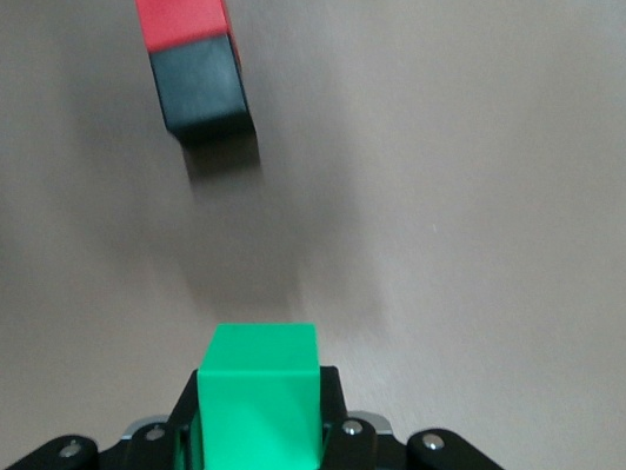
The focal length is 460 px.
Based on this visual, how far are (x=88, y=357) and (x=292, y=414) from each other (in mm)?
134

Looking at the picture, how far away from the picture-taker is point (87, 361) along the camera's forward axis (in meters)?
0.213

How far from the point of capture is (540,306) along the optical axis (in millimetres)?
222

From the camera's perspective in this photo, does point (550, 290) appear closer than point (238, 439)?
No

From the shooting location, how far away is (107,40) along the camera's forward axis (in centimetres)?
21.5

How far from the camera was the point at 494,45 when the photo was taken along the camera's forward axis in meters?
0.223

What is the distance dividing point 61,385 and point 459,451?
0.616 ft

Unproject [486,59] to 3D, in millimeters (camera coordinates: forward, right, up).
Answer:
(222, 84, 86)

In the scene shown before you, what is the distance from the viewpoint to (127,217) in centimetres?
21.5

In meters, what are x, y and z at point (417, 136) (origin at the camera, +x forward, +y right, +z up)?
(0.221, 0.050, 0.048)

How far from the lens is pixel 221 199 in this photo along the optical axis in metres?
0.216

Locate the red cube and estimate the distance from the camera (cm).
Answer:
(180,0), 17.8 cm

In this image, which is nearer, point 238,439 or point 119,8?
point 238,439

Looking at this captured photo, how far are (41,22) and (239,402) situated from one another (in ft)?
0.681

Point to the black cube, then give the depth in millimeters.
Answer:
[201, 88], 178 millimeters

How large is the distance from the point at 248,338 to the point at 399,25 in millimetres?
167

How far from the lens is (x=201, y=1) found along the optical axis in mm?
178

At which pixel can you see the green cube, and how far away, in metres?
(260, 401), 0.125 metres

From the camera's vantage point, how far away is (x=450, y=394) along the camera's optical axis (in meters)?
0.220
